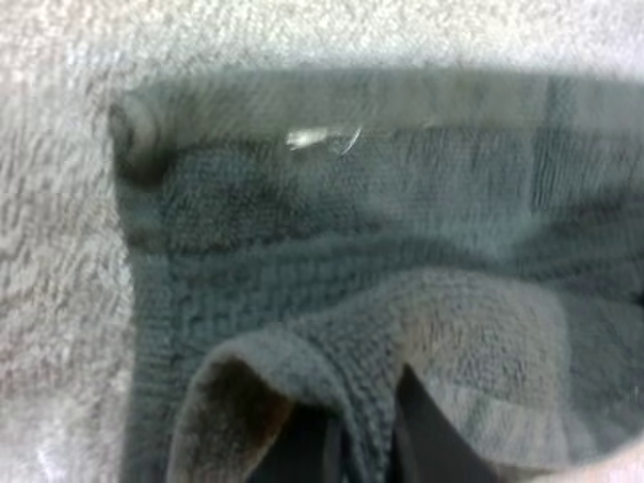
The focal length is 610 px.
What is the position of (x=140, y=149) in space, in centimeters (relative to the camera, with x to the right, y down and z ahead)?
(-3.1, -1.6, 9.8)

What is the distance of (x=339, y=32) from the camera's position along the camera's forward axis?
156mm

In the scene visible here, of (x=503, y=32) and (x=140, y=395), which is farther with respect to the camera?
(x=503, y=32)

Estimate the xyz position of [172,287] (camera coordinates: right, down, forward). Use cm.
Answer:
(-2.8, 0.6, 10.6)

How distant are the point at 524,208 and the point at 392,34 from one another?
0.193 ft

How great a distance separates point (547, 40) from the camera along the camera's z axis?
0.202 metres

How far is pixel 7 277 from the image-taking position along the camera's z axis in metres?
0.123

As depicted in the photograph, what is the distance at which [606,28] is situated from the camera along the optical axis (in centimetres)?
21.9

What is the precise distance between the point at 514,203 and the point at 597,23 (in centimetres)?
10.7

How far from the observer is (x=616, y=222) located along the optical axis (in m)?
0.163

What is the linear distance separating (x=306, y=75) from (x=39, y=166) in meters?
0.056

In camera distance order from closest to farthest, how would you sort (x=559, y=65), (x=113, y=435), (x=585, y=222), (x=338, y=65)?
(x=113, y=435) < (x=338, y=65) < (x=585, y=222) < (x=559, y=65)

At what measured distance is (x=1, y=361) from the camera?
126 mm

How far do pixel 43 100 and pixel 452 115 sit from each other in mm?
84

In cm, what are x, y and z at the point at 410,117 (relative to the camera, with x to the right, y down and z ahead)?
(1.6, -2.8, 12.8)

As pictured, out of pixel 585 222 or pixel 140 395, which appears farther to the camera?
pixel 585 222

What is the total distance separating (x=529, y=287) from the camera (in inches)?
5.93

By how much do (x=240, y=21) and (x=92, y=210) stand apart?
0.198ft

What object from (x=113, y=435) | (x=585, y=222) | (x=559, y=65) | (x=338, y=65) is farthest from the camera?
(x=559, y=65)

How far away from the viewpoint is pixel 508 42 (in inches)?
7.57

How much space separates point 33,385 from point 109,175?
58 mm

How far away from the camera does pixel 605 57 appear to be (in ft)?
0.727
